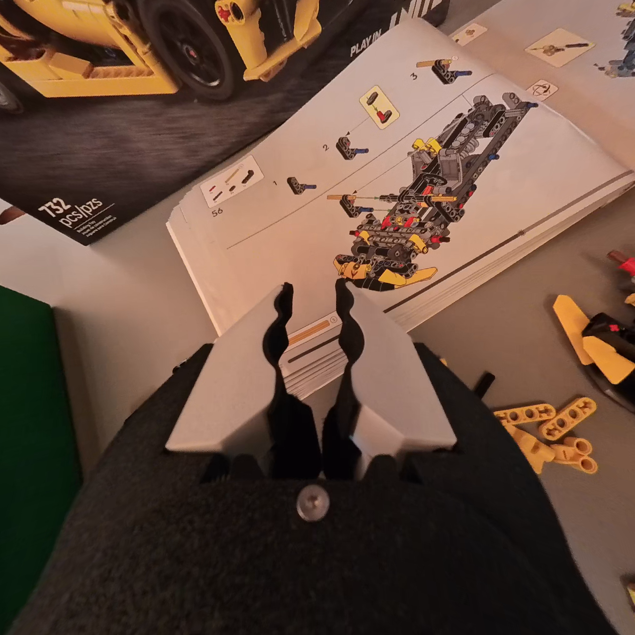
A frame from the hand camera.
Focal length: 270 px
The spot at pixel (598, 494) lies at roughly 130 millimetres from the camera.
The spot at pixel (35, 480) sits 152 millimetres from the camera.
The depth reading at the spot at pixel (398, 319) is 171 millimetres.
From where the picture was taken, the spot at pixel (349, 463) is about 154 millimetres away.
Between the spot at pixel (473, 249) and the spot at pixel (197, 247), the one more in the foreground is the spot at pixel (473, 249).
